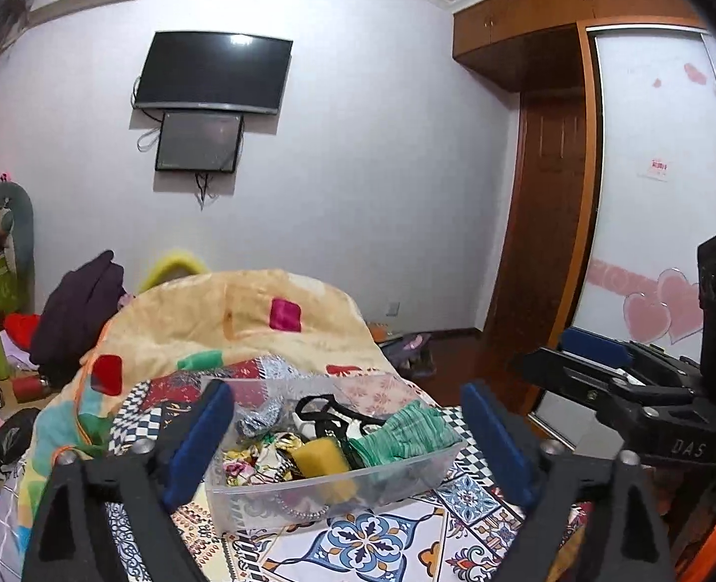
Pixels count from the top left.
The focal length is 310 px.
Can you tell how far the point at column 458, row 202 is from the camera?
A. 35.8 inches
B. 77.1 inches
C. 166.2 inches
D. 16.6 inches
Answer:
B.
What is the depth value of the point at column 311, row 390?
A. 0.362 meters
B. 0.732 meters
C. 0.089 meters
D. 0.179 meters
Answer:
A.
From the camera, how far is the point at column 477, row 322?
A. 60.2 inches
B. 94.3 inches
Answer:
B.
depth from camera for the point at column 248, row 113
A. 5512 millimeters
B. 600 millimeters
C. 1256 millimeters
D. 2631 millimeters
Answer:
C.
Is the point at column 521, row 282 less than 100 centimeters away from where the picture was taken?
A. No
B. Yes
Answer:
A.
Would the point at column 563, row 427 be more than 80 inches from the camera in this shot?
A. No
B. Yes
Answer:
A.
